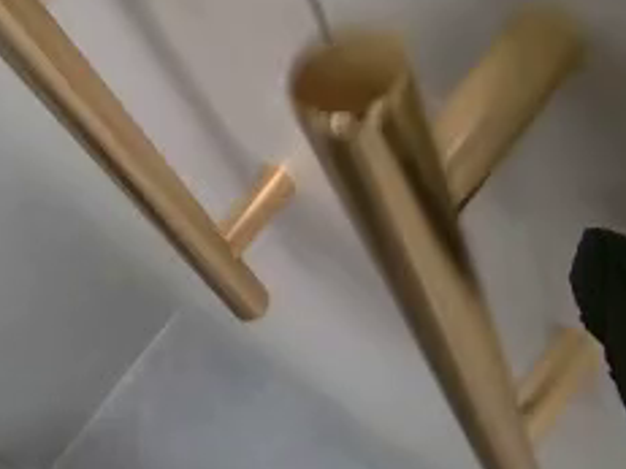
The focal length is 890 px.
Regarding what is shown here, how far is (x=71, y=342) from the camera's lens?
83.7 centimetres

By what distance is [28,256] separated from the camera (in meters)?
0.752

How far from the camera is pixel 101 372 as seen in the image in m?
0.884

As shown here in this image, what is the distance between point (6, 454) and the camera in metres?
0.839

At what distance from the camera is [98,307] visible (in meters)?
0.840

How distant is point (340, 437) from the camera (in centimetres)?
80.7

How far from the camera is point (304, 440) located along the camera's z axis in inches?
32.10

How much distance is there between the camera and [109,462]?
87.7cm

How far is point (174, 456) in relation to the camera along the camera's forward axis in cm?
85.2
